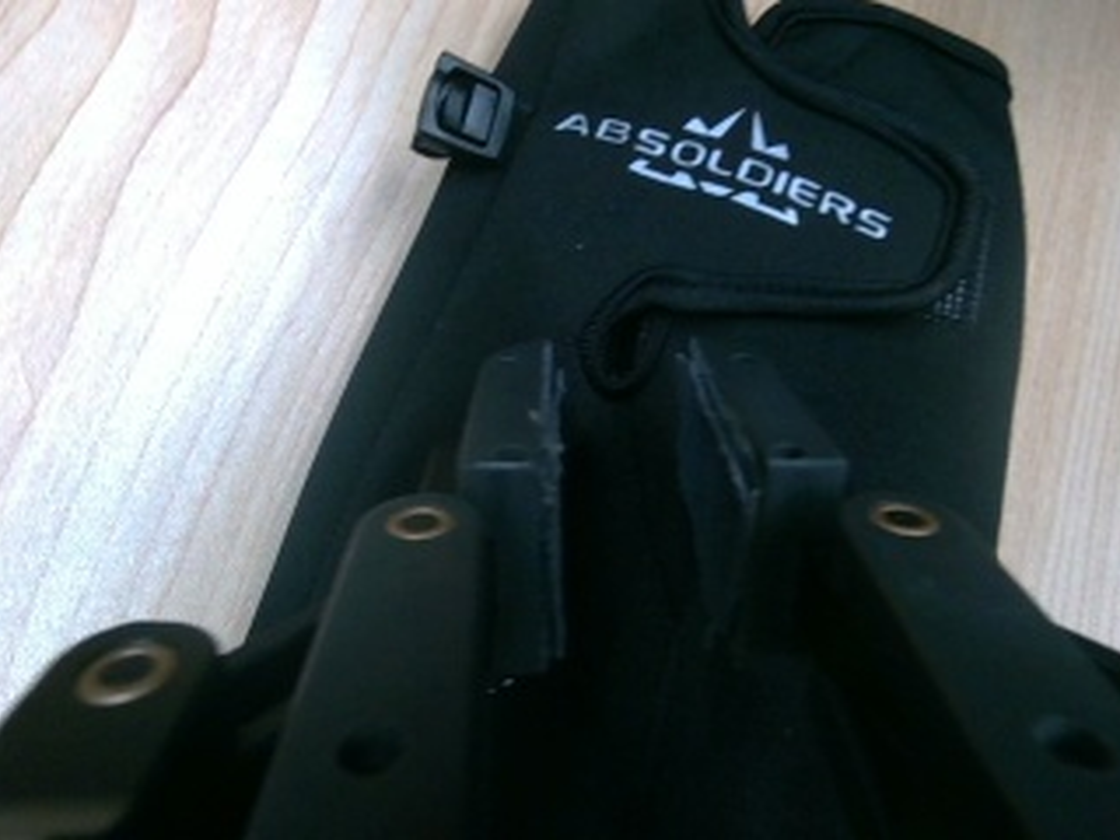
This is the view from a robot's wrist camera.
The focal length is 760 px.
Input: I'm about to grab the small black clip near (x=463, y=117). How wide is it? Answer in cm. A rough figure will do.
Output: 1 centimeter
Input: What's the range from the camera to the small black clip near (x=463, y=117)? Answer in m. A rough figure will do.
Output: 0.10 meters
